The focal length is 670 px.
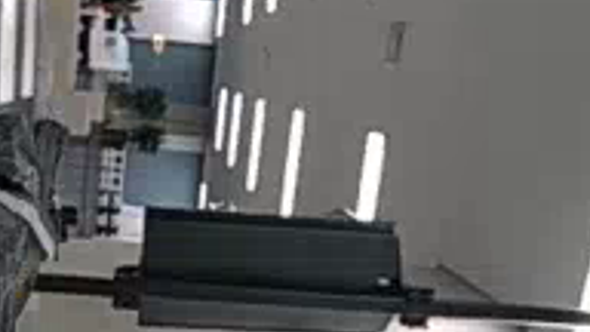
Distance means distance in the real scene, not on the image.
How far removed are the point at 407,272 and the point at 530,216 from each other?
76.8 cm

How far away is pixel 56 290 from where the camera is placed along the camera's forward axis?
1.618 meters

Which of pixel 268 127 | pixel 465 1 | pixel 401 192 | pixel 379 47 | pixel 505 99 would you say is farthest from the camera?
pixel 268 127

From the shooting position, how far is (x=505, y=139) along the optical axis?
3086mm

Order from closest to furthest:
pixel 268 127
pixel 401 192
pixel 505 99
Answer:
pixel 505 99
pixel 401 192
pixel 268 127

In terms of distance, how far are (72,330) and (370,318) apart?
1168mm

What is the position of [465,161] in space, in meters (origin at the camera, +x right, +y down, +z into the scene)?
(0.805, -0.013, 3.433)

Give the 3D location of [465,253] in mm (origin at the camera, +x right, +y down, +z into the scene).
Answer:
(790, 424, 3317)

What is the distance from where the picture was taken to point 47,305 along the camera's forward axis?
7.656ft

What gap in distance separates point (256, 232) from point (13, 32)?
4.039m

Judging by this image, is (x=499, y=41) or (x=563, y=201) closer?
(x=563, y=201)

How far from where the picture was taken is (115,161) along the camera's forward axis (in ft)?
36.384

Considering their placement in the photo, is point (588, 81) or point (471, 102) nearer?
point (588, 81)

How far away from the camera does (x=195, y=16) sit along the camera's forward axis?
11.185 m

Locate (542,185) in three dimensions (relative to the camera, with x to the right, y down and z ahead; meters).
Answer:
(0.936, 0.086, 2.776)

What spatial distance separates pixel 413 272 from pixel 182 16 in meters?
8.660

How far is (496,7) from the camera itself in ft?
10.894

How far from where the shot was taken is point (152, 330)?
2435 mm

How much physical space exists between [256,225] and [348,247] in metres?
0.259

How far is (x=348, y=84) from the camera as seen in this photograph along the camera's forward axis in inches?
213.32

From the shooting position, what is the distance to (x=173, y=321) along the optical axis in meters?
1.806

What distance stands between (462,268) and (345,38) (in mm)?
2804

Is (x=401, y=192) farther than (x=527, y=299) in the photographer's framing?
Yes
